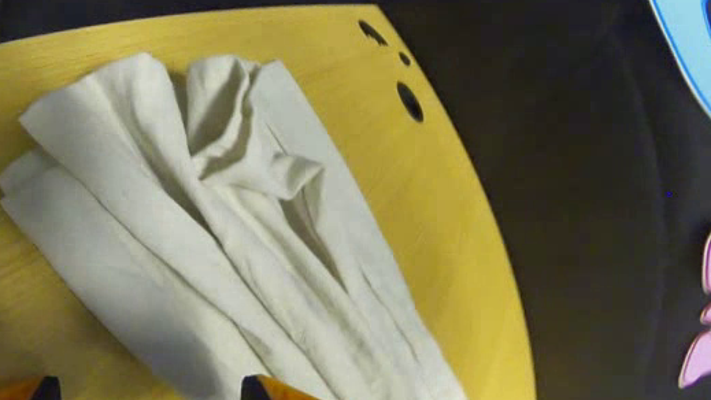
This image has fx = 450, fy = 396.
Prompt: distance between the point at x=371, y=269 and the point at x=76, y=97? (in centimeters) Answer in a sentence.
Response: Between the point at x=371, y=269 and the point at x=76, y=97, the distance is 21.7 centimetres.

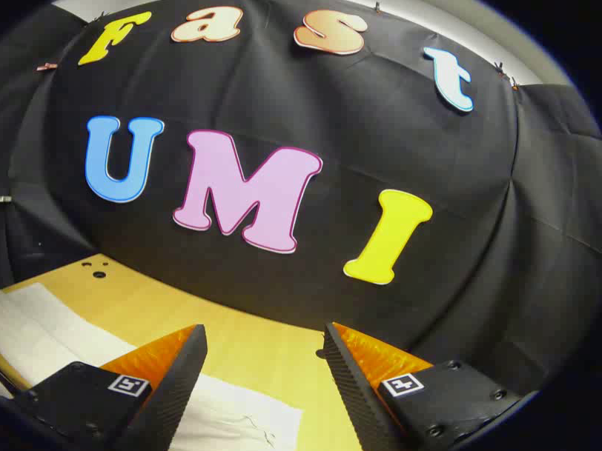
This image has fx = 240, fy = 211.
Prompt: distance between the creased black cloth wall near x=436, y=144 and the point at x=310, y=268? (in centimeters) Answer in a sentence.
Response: Between the creased black cloth wall near x=436, y=144 and the point at x=310, y=268, the distance is 54.3 centimetres.

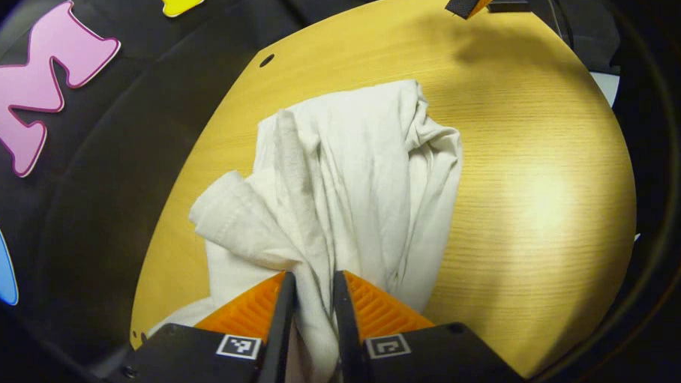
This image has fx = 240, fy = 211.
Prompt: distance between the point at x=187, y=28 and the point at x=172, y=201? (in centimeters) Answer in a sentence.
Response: Between the point at x=187, y=28 and the point at x=172, y=201, the distance is 47.4 centimetres.

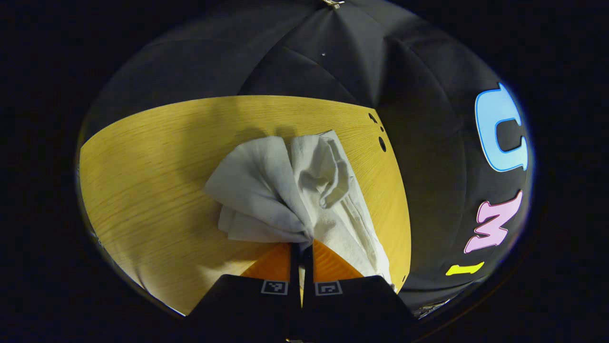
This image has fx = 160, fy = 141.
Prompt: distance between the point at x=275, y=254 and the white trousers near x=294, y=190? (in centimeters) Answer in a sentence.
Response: Between the point at x=275, y=254 and the white trousers near x=294, y=190, the distance is 6.8 centimetres.

